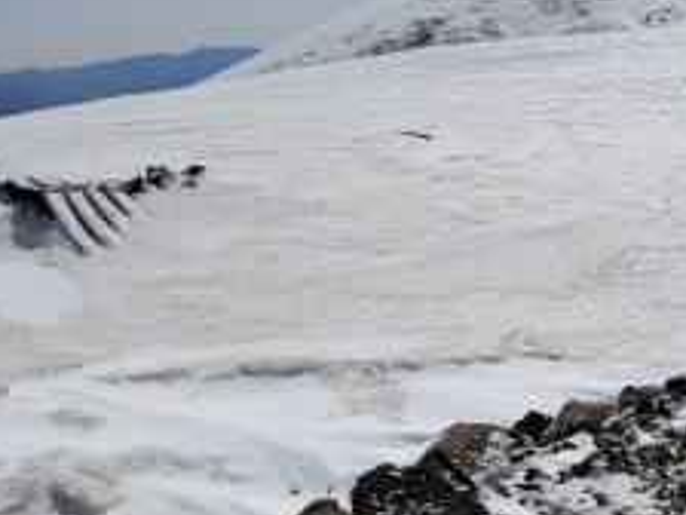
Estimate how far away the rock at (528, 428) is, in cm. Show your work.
Edges: (511, 426), (551, 426)
Actual size ~ 27.2 cm
Size in pixels = 551 - 511 = 40 px
Focal length ~ 930 px
Distance from the camera = focal length * actual size / size in pixels = 930 * 27.2 / 40 = 632.4 cm
